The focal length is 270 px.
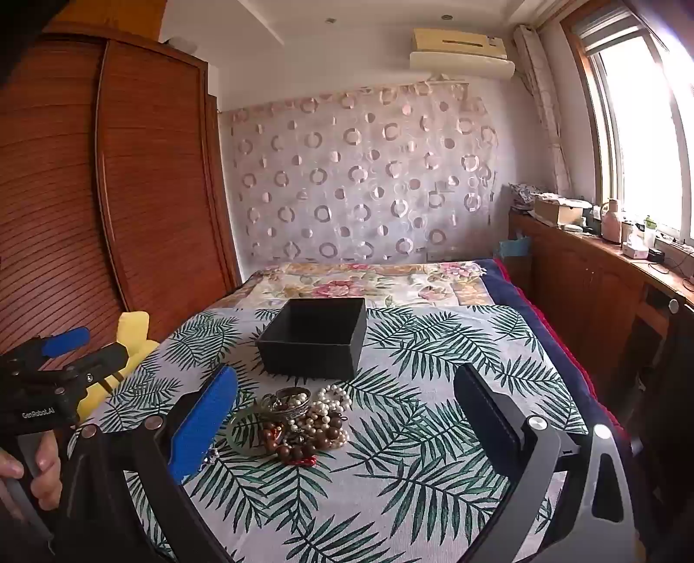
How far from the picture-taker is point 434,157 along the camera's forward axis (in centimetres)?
184.7

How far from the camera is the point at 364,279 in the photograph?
143.1 centimetres

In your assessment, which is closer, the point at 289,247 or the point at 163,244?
the point at 163,244

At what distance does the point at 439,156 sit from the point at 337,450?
215.7 cm

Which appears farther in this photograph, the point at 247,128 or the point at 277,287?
the point at 247,128

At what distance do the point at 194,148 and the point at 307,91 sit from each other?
1269mm

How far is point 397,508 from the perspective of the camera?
0.17m

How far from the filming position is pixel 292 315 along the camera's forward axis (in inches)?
17.36

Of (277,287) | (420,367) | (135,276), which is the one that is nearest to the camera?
(420,367)

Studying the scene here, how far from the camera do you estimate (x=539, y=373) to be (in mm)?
271

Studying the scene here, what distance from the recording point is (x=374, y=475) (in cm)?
20.4

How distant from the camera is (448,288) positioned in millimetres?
1207

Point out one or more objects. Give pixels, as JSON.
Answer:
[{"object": "black box", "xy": [317, 338]}]

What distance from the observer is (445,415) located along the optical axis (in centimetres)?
25.5

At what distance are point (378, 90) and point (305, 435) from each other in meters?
2.31

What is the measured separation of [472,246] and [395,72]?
163.1 centimetres

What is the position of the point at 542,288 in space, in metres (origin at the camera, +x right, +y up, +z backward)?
(1.332, 0.027, -1.449)

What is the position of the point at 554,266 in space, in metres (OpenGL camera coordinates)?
(1.316, 0.159, -1.301)
